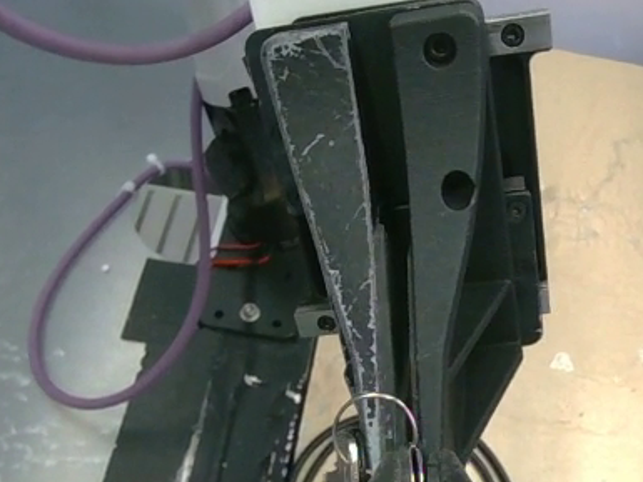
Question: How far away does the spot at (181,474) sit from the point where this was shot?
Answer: Maybe 46.0 centimetres.

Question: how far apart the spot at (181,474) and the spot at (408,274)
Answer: Roughly 33.6 centimetres.

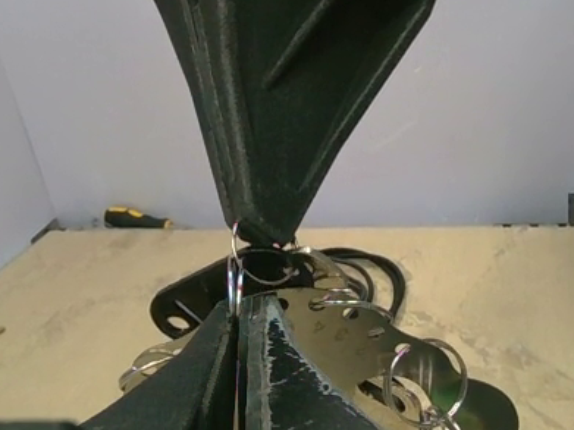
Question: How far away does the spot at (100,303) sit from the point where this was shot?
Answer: Maybe 70.7 centimetres.

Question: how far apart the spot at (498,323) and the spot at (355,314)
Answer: Roughly 43.9 centimetres.

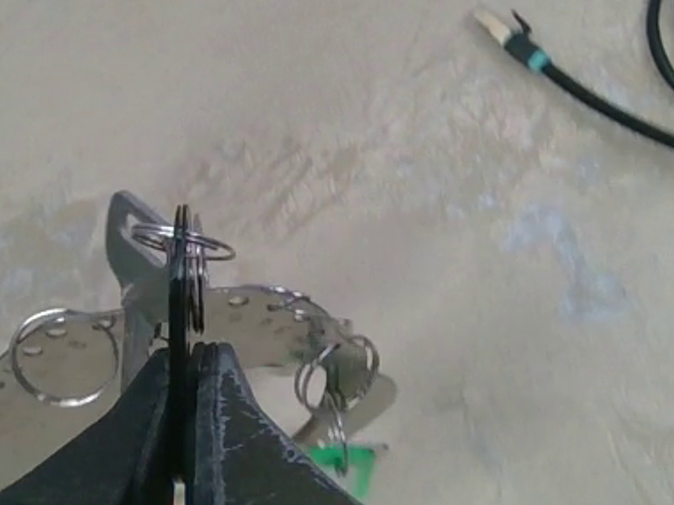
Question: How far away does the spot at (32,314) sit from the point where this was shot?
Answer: Maybe 34.0 centimetres.

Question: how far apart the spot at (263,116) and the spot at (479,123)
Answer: Roughly 10.3 centimetres.

